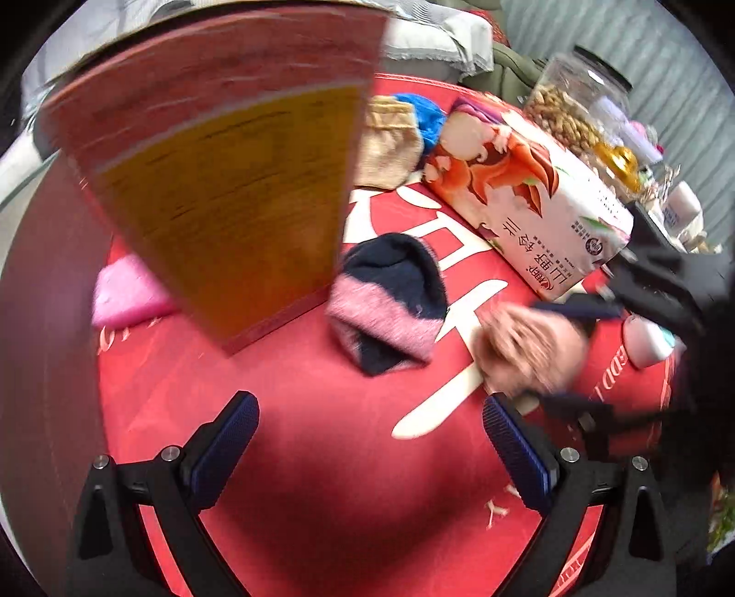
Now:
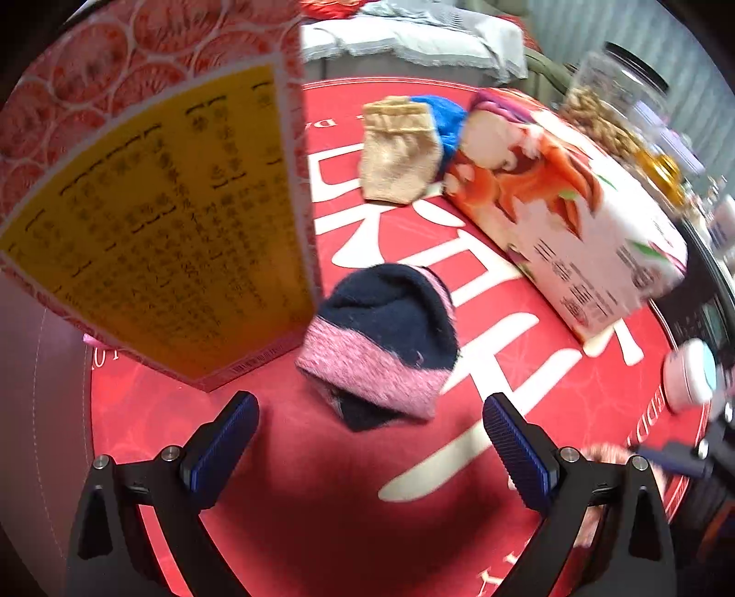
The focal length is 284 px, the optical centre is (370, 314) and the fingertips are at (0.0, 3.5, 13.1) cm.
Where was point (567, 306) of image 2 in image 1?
[532, 272]
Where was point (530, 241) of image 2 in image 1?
[499, 219]
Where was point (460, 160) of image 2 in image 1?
[439, 153]
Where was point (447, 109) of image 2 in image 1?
[424, 107]
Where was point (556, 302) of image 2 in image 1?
[522, 270]
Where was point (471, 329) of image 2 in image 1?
[453, 291]
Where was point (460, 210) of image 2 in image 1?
[437, 195]
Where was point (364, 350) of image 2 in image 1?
[381, 299]
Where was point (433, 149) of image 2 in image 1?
[415, 143]
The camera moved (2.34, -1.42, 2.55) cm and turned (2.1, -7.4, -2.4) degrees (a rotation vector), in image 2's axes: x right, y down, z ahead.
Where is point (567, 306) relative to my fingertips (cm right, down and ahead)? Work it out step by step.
In image 1: (532, 272)
Lens distortion: too large to triangulate
Estimated depth ≈ 14.8 cm
Right of the camera ≈ 12.5 cm
Down from the camera ≈ -0.5 cm
From the fingertips = (right, down, depth) - fingertips = (12.5, -0.5, 14.8) - (0.0, 3.5, 13.1) = (12.5, -4.0, 1.7) cm
Is that point where the fingertips would close? no
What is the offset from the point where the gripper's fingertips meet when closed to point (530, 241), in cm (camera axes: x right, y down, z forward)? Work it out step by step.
In image 1: (499, 219)
Lens distortion: too large to triangulate
Estimated depth ≈ 14.8 cm
Right of the camera ≈ 9.7 cm
Down from the camera ≈ -4.4 cm
From the fingertips = (right, down, depth) - fingertips = (9.7, -4.4, 14.8) - (0.0, 3.5, 13.1) = (9.7, -7.9, 1.7) cm
Is that point where the fingertips would close? no
